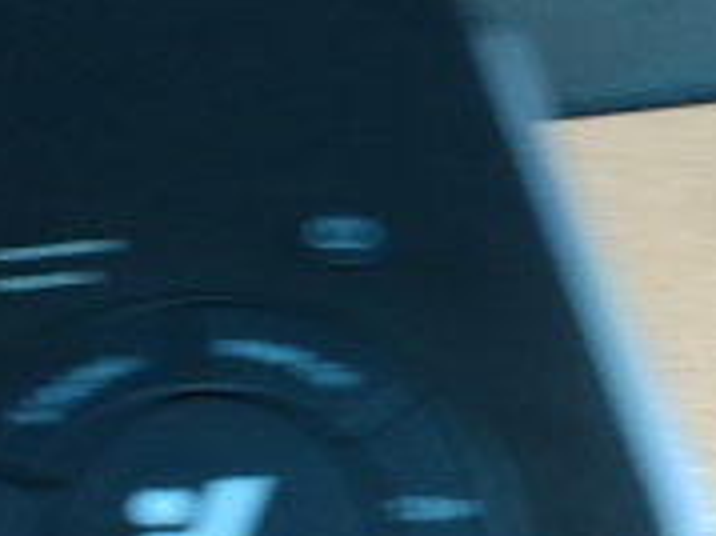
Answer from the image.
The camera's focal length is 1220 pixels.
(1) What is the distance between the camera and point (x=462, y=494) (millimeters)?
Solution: ~144 mm
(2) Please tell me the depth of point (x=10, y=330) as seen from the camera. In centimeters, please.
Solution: ~14.9 cm
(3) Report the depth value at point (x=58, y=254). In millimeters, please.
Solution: ~158 mm
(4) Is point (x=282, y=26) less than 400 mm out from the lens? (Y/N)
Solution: Y
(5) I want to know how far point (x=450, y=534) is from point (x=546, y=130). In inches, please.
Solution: ~2.8 in
